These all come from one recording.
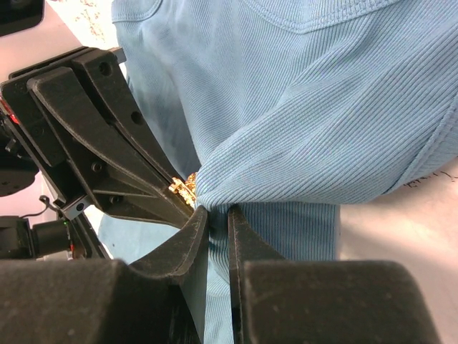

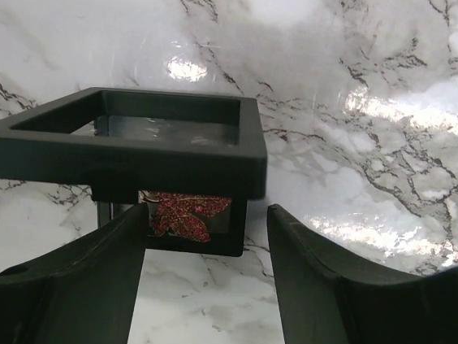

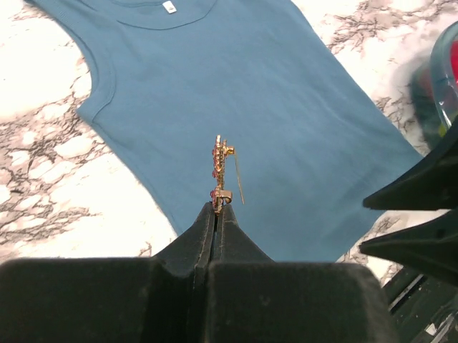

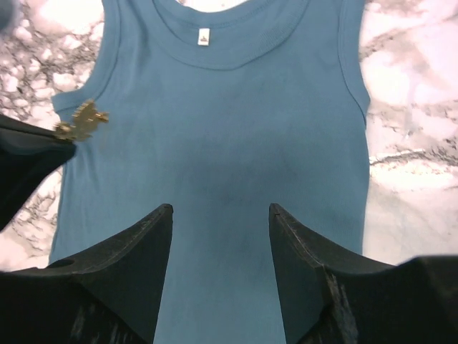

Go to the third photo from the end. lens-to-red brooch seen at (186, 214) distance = 14.6 cm.
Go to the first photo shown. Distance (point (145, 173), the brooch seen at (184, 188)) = 2.4 cm.
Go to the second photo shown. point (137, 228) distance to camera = 12.8 cm.
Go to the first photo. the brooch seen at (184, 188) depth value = 16.9 cm.
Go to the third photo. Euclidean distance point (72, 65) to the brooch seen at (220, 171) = 31.0 cm.
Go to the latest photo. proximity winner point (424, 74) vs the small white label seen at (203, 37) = Point (424, 74).
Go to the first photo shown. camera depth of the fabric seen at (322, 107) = 12.6 cm.
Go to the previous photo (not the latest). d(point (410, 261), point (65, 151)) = 36.4 cm.
